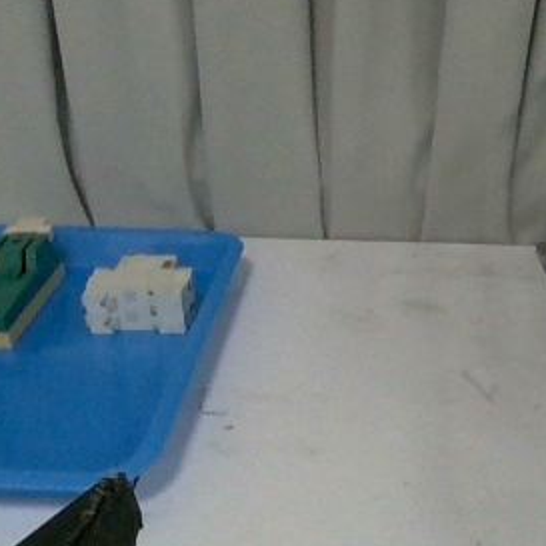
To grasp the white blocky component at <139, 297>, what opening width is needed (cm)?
About 8.1 centimetres

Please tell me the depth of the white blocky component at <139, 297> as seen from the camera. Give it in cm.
About 58.8 centimetres

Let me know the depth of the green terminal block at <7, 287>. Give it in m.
About 0.609 metres

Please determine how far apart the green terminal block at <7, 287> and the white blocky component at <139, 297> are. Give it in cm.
About 11.0 centimetres

